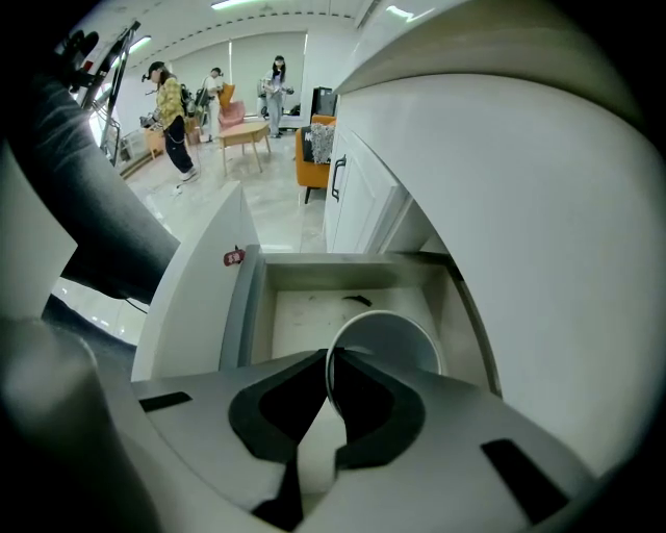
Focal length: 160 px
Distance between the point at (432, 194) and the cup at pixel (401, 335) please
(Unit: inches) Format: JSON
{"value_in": 4}
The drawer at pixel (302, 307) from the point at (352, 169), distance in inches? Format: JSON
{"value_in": 11}
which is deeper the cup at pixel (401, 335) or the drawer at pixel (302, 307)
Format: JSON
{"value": "drawer"}
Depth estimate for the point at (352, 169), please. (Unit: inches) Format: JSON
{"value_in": 11}
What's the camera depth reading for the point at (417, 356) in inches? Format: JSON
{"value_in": 4}
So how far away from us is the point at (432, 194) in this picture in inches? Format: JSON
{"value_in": 3}
